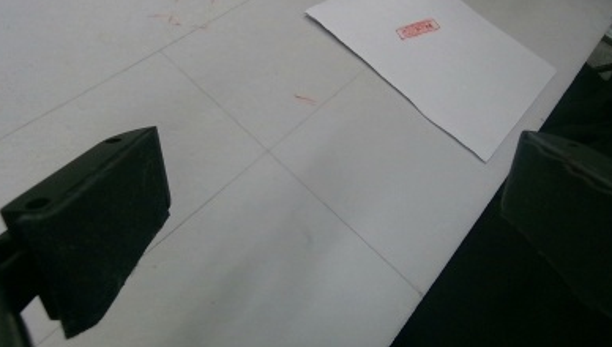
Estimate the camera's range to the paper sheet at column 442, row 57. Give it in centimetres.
23.3cm
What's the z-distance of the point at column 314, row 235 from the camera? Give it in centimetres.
17.0cm
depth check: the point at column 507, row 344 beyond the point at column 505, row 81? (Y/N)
N
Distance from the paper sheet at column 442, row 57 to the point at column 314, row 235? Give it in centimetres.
15.6cm
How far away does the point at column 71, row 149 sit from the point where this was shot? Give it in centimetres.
17.0cm
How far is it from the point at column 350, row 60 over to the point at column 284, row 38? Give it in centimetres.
4.5cm
